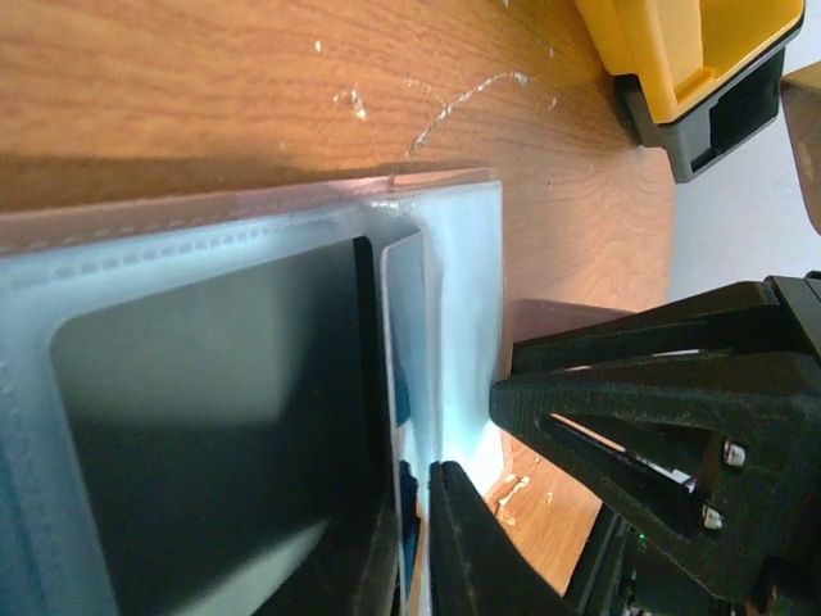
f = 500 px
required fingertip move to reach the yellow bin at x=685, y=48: right: 109 mm, up: 83 mm, forward: 154 mm
